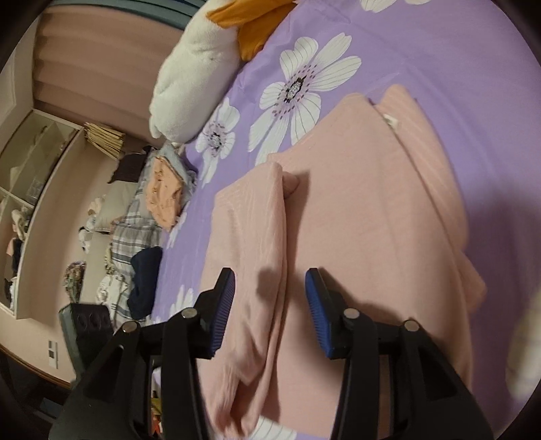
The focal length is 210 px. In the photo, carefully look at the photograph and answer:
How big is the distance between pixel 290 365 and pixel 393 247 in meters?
0.092

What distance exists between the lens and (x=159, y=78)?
39.5 cm

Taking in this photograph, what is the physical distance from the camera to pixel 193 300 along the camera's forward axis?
0.330 meters

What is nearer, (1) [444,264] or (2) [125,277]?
(1) [444,264]

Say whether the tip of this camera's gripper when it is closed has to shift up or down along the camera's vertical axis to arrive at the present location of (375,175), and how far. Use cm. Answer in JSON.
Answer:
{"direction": "up", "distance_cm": 6.3}

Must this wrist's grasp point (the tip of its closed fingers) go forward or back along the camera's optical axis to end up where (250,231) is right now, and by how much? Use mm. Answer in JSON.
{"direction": "forward", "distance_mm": 40}

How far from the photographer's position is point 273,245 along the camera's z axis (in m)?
0.141

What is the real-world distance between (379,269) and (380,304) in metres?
0.018

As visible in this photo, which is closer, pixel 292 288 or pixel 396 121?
pixel 396 121

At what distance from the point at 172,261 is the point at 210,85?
509 mm

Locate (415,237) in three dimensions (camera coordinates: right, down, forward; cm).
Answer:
(6.5, 0.7, 7.7)

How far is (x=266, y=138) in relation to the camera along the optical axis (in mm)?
290

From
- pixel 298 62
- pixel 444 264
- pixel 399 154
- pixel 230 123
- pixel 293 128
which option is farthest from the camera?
pixel 230 123

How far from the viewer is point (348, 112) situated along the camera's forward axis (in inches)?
5.44

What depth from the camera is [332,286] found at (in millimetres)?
112

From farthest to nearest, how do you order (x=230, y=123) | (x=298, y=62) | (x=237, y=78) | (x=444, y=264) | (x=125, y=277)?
1. (x=125, y=277)
2. (x=230, y=123)
3. (x=237, y=78)
4. (x=298, y=62)
5. (x=444, y=264)

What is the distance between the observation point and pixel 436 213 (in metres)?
0.070

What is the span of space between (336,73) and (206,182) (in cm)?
38.7

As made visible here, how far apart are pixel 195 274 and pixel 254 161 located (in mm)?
229

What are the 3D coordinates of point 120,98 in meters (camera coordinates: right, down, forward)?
(-1.138, -0.929, 1.043)

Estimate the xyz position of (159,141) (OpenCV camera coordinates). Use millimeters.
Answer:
(-933, -659, 1448)

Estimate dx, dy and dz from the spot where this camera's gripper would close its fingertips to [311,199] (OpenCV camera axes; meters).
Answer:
(0.028, -0.053, 0.023)

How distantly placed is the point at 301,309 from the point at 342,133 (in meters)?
0.128

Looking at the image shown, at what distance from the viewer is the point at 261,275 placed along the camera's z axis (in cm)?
14.2

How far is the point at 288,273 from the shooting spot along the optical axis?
0.143 m

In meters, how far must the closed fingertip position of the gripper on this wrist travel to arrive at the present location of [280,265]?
0.012
